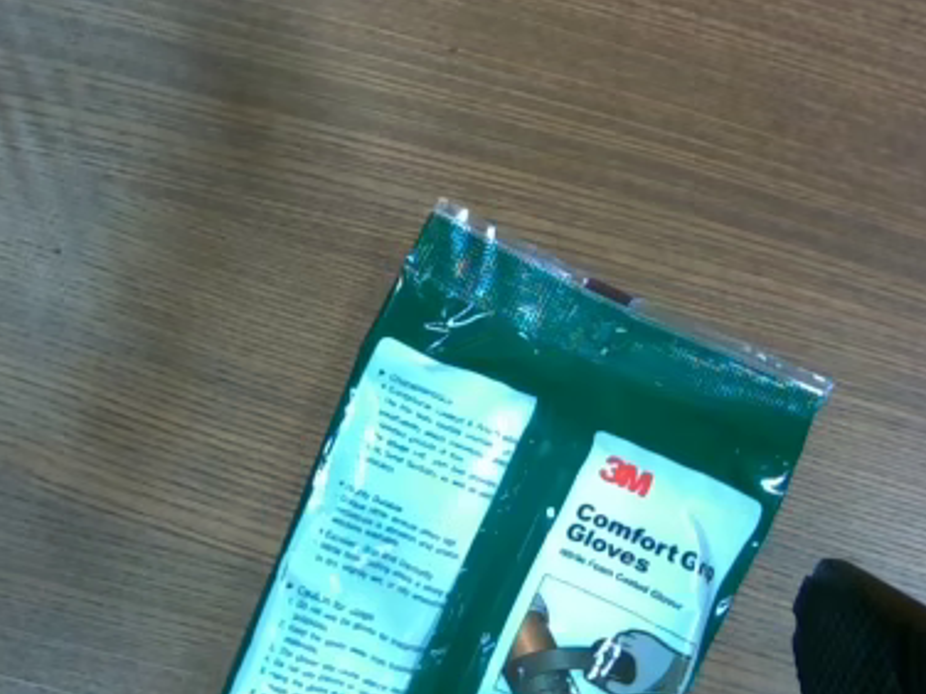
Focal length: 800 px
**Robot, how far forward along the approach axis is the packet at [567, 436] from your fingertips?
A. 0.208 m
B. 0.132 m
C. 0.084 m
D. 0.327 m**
B.

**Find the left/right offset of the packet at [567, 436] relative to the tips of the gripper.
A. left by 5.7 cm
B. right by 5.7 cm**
B.

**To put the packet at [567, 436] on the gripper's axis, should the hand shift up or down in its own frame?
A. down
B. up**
A.

